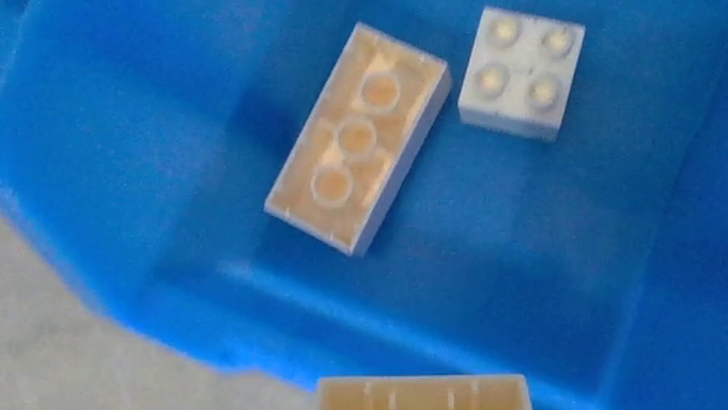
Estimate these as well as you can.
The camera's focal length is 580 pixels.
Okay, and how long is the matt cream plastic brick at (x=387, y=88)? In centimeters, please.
6.5 centimeters

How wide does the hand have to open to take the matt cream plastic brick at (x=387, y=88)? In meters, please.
0.034 meters

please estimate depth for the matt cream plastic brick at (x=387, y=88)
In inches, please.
6.8 inches

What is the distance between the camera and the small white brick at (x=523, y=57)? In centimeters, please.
17.0 centimeters

